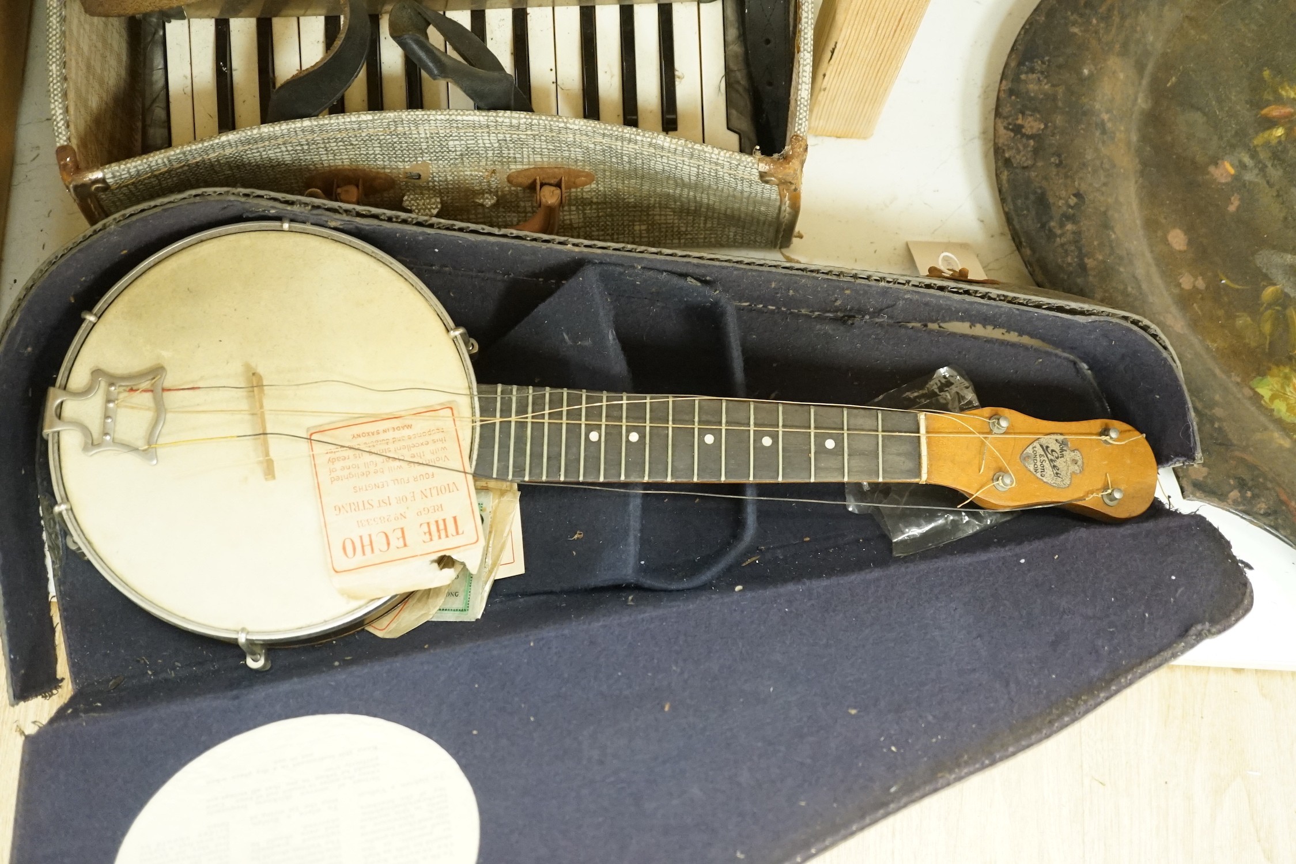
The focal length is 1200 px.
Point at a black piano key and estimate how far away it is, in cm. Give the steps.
Location: (154, 85)
Edges: (152, 12), (156, 149)
Size in the image = √((156 - 152)² + (149 - 12)²) = 137 px
Physical size ≈ 7.4 cm
Depth = focal length × physical size / size in the image = 1200 × 7.4 / 137 = 64.8 cm
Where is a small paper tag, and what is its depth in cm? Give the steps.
Location: (394, 489)
Edges: (315, 478), (476, 501)
Size in the image = √((476 - 315)² + (501 - 478)²) = 163 px
Physical size ≈ 7.4 cm
Depth = focal length × physical size / size in the image = 1200 × 7.4 / 163 = 54.5 cm
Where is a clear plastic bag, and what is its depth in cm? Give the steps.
Location: (917, 496)
Edges: (914, 552), (937, 369)
Size in the image = √((937 - 914)² + (552 - 369)²) = 184 px
Physical size ≈ 9.3 cm
Depth = focal length × physical size / size in the image = 1200 × 9.3 / 184 = 60.7 cm
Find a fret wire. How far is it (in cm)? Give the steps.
Location: (529, 432)
Edges: (524, 482), (532, 386)
Size in the image = √((532 - 524)² + (482 - 386)²) = 96 px
Physical size ≈ 4.5 cm
Depth = focal length × physical size / size in the image = 1200 × 4.5 / 96 = 56.2 cm
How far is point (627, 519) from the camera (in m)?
0.58
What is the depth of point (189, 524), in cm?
54.1
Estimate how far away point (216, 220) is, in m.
0.56
